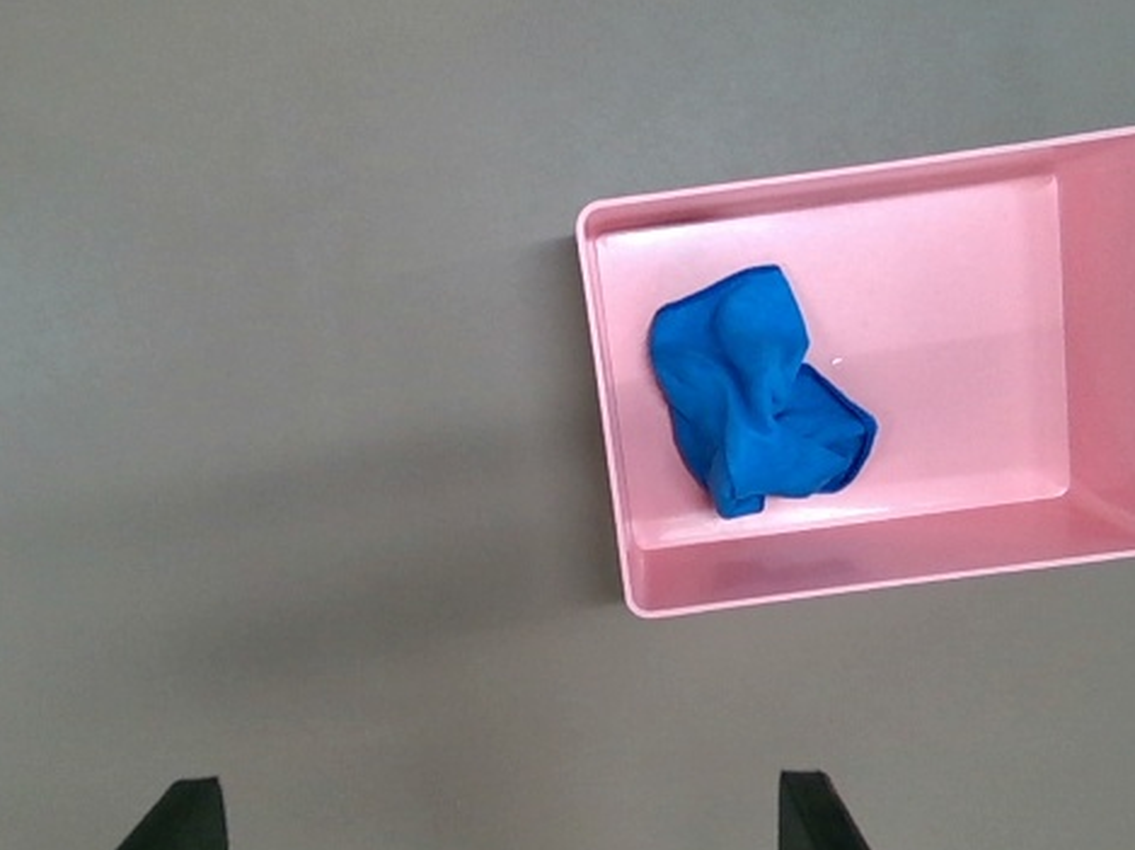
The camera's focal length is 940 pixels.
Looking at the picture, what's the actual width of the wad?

About 9.5 centimetres.

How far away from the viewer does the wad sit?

About 55.8 centimetres.

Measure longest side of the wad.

About 14.9 centimetres.

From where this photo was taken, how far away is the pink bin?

About 60.3 centimetres.

